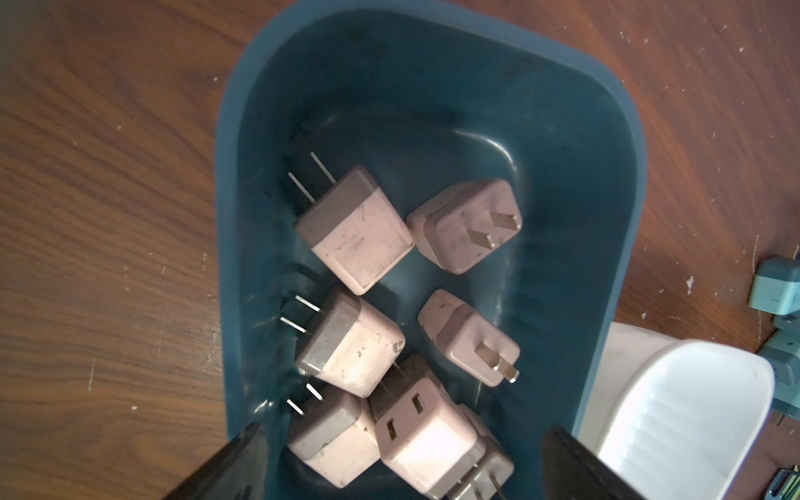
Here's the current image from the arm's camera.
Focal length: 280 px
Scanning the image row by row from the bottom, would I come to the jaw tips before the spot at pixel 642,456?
no
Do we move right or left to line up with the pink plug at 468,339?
right
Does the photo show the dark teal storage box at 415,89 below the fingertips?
no
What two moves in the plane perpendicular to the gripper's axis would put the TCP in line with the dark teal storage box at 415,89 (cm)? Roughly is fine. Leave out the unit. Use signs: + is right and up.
[1, 9]
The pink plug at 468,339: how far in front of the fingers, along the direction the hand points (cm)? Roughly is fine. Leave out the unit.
4
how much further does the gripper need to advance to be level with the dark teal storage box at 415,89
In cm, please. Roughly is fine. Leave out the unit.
8
